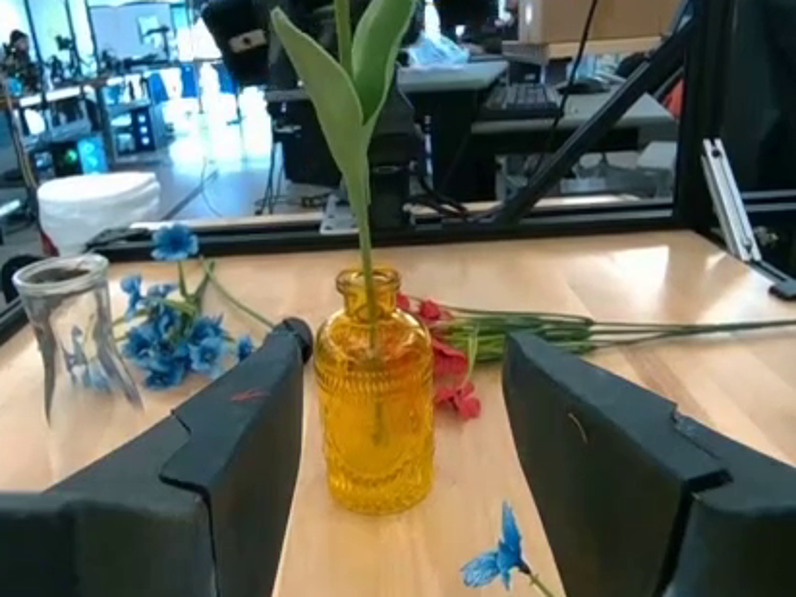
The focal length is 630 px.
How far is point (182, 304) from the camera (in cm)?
51.7
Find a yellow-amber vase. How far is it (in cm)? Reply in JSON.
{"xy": [375, 389], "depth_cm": 30.4}
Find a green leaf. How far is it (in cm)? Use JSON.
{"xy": [393, 6], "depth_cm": 23.1}
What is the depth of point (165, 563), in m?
0.04
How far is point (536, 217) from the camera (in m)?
0.79
